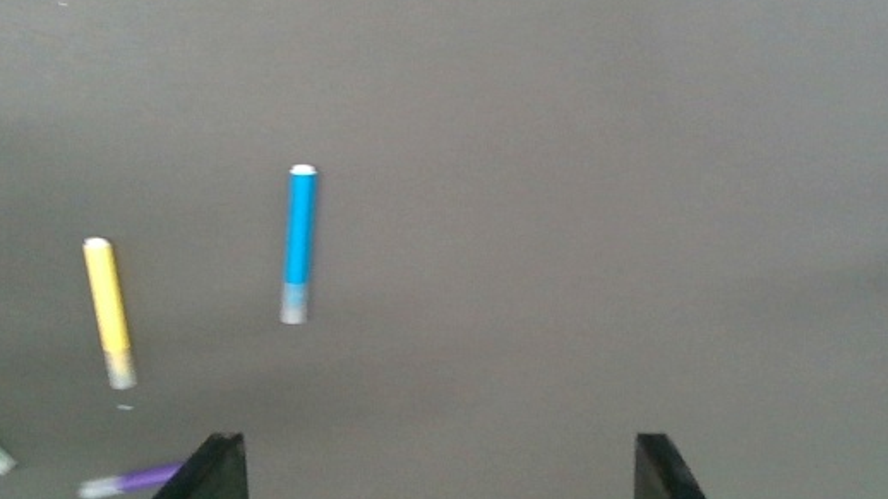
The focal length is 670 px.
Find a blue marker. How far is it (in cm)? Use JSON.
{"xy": [304, 177], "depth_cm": 51.9}
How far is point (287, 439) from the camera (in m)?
0.585
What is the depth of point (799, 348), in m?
0.557
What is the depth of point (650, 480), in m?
0.134
